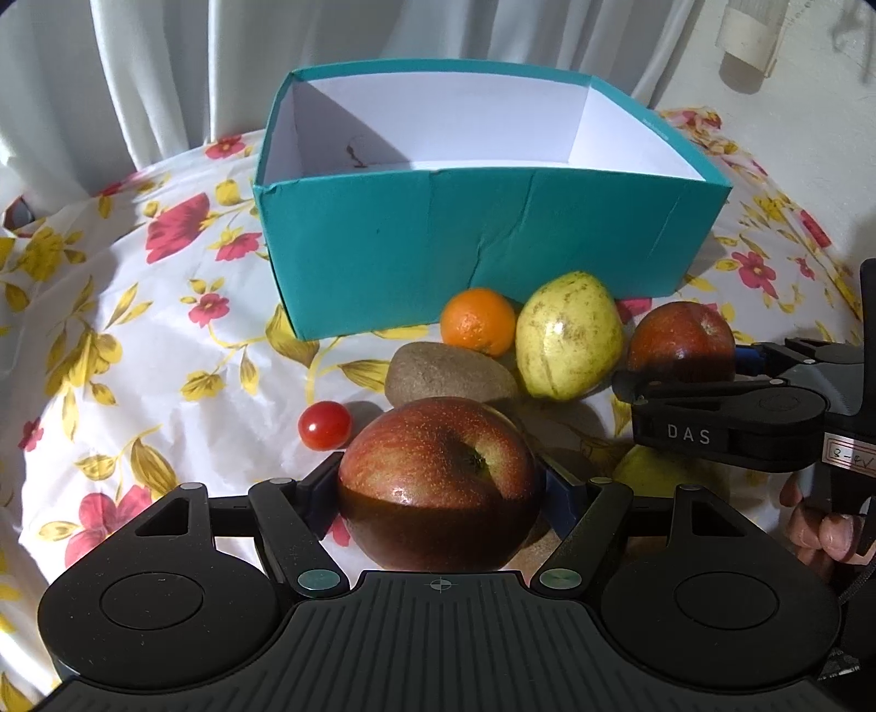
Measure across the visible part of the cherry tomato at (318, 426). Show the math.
Real size ~ 2.7 cm
Opposite edges: (297, 426), (352, 426)
Size in the image = 352 - 297 = 55 px
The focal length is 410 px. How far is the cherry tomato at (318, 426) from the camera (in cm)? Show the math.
Depth = focal length * real size / size in the image = 410 * 2.7 / 55 = 20.1 cm
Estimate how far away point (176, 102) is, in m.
0.30
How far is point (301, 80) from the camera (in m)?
0.27
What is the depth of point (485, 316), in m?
0.21
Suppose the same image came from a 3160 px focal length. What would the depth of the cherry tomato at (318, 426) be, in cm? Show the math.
Depth = focal length * real size / size in the image = 3160 * 2.7 / 55 = 155.1 cm
